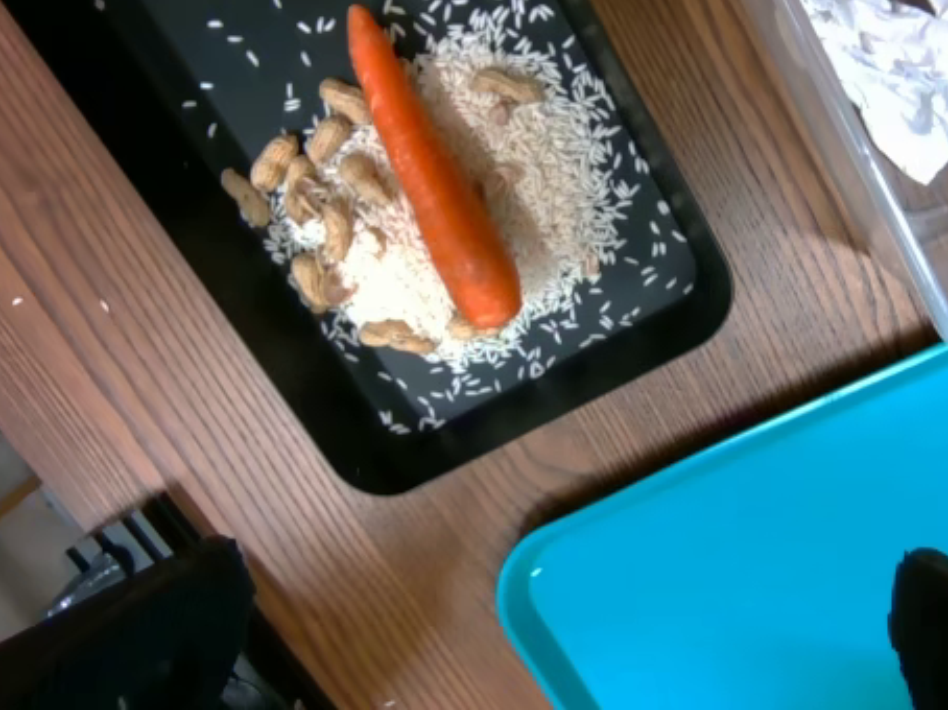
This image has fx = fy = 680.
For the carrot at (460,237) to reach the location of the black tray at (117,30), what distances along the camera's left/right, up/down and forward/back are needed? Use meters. 0.147 left, then 0.090 up, then 0.019 forward
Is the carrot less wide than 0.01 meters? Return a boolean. false
